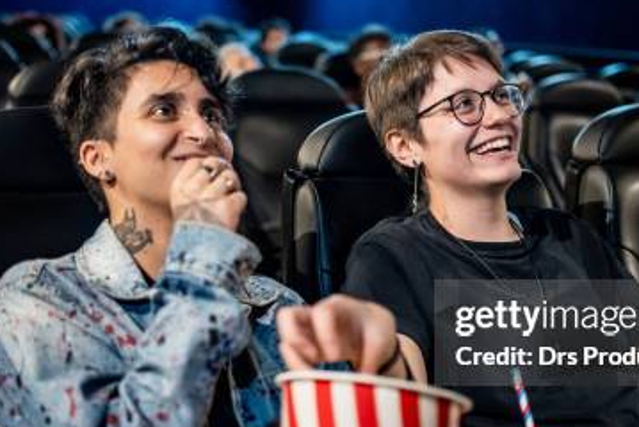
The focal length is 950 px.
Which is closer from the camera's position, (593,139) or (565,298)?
(565,298)

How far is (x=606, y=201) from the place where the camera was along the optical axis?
2.14 metres

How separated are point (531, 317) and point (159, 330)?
28.4 inches

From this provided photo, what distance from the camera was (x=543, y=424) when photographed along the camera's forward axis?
4.71ft

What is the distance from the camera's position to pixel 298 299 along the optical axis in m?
1.45

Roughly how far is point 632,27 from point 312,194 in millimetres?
6926

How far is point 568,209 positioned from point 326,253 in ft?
2.46

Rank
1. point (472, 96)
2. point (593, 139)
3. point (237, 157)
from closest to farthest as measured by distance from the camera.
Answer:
1. point (472, 96)
2. point (593, 139)
3. point (237, 157)

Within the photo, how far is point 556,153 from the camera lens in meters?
4.09

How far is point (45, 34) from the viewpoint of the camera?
6332 mm

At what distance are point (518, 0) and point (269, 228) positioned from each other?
694 centimetres

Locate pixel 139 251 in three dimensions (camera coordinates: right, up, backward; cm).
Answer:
(-24, -5, -127)

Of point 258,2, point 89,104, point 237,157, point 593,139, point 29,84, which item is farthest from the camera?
point 258,2

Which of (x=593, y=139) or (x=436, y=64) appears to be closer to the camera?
(x=436, y=64)

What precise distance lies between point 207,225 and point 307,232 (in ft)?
2.55

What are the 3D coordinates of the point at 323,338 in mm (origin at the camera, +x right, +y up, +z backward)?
(4, -122, -921)

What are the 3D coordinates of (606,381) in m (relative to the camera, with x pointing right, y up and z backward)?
(0.46, -0.27, -1.50)

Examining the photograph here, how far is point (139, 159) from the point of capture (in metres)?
1.25

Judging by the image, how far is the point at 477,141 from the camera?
1.55 m

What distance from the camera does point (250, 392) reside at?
125 centimetres

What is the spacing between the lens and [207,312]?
1016mm

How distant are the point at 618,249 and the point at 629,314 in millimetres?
545

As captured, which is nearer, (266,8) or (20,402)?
(20,402)
